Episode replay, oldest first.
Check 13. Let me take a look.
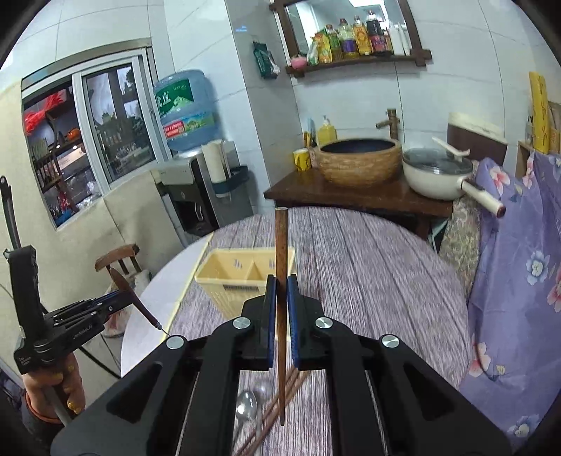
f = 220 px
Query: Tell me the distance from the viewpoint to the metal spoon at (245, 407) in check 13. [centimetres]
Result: 22.9
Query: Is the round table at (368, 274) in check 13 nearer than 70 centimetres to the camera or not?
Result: yes
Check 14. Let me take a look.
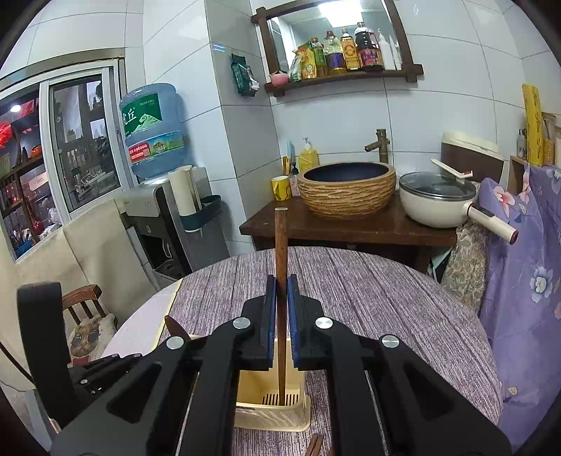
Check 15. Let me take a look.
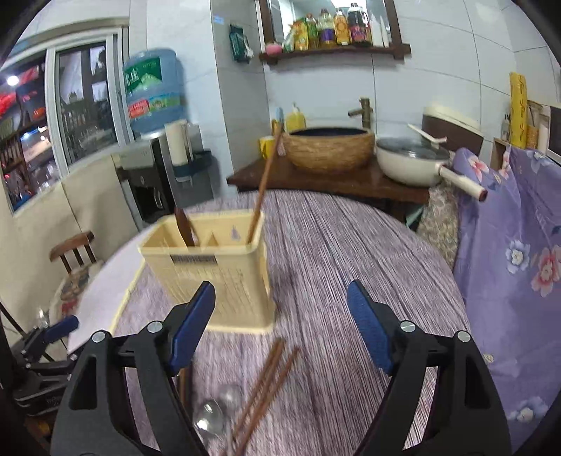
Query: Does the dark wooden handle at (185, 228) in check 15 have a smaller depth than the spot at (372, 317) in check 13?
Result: yes
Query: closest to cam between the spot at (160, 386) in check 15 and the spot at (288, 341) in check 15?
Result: spot at (160, 386) in check 15
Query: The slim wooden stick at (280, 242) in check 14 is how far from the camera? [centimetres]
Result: 11.0
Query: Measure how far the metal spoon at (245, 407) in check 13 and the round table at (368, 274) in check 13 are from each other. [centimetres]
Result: 34.8
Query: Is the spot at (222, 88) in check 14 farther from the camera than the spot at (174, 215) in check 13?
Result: no
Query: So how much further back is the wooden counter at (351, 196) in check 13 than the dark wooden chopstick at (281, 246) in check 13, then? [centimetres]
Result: 63.7
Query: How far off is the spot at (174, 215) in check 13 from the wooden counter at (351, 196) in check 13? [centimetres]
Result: 93.1
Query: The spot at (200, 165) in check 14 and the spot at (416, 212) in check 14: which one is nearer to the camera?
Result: spot at (416, 212) in check 14
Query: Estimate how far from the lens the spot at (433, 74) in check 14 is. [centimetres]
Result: 59.5
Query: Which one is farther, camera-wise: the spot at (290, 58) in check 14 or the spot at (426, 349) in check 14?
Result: spot at (290, 58) in check 14
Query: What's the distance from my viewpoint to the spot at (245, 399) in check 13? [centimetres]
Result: 23.7
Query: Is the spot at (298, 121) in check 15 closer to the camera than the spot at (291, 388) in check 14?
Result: no
